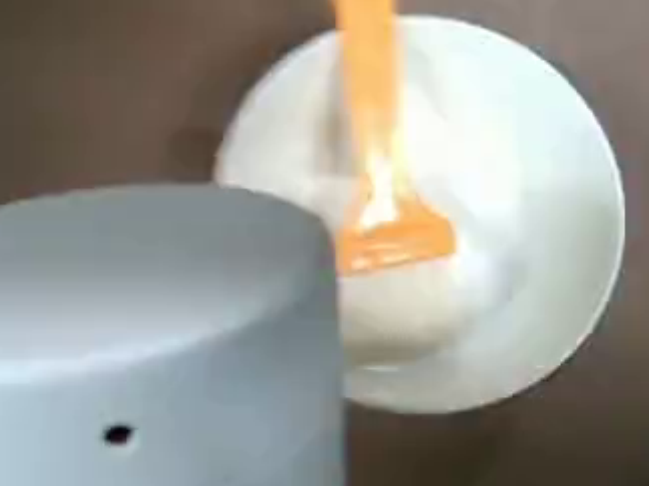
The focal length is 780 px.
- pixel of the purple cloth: not in view
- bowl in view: yes
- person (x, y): not visible
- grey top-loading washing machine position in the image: can't see any grey top-loading washing machine
